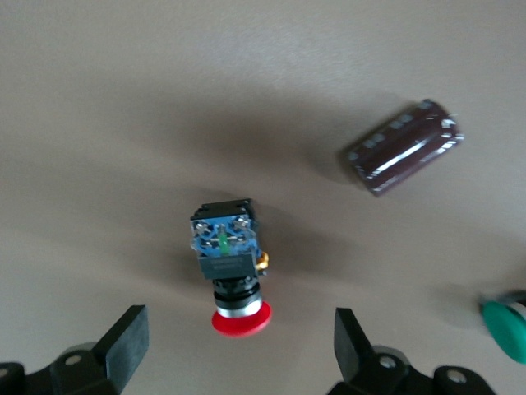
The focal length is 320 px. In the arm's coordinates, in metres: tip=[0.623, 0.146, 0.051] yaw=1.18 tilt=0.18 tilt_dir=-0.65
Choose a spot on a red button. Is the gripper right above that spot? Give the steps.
Red button: at (229, 262)
Spot straight below the gripper: (248, 284)
Gap right in the image: about -0.010 m
Gap up in the image: about 0.016 m
Image right, in the arm's axes = (cos(yaw), sin(yaw)) = (cos(1.18), sin(1.18)) = (0.381, 0.925)
Image up, in the arm's axes = (-sin(yaw), cos(yaw)) = (-0.925, 0.381)
Move = gap right * image right + gap up * image up = -0.010 * (0.381, 0.925) + 0.016 * (-0.925, 0.381) = (-0.019, -0.003) m
Target = tip + move = (0.623, 0.146) + (-0.019, -0.003) = (0.604, 0.143) m
Length of the move = sqrt((-0.019)^2 + (-0.003)^2) = 0.019 m
Lined up (within 0.02 m)? 0.019 < 0.02, so yes
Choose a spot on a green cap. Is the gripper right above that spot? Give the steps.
Green cap: at (505, 327)
Spot straight below the gripper: (248, 284)
Gap right in the image: about 0.160 m
Gap up in the image: about -0.032 m
Image right, in the arm's axes = (cos(yaw), sin(yaw)) = (cos(1.18), sin(1.18)) = (0.381, 0.925)
Image up, in the arm's axes = (-sin(yaw), cos(yaw)) = (-0.925, 0.381)
Move = gap right * image right + gap up * image up = 0.160 * (0.381, 0.925) + (-0.032) * (-0.925, 0.381) = (0.091, 0.136) m
Target = tip + move = (0.623, 0.146) + (0.091, 0.136) = (0.714, 0.282) m
Length of the move = sqrt(0.091^2 + 0.136^2) = 0.164 m
Lined up (within 0.02 m)? 0.164 >= 0.02, so no
